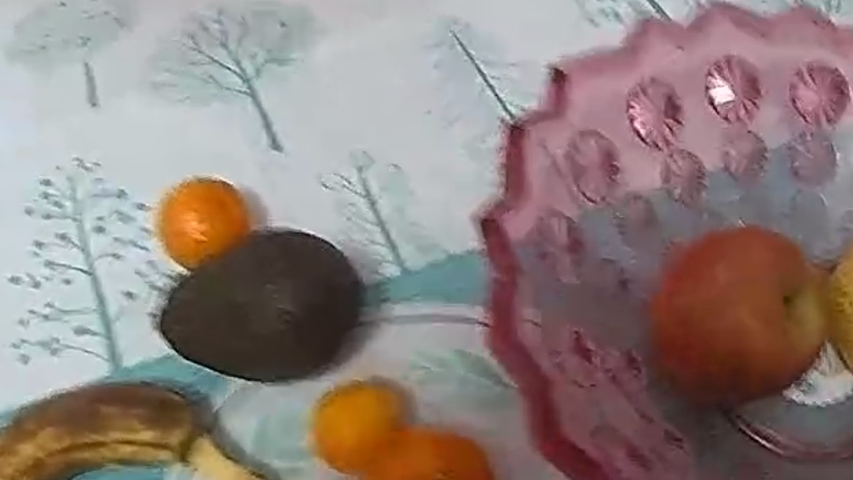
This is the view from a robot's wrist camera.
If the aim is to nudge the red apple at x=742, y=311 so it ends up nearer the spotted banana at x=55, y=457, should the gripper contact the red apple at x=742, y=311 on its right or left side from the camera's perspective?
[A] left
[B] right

B

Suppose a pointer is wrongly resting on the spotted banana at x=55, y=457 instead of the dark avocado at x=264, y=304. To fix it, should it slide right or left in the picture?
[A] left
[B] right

B

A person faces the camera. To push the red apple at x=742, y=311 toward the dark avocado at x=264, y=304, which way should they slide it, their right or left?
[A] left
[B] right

B

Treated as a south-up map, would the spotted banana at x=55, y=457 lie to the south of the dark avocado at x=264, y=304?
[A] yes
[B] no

B

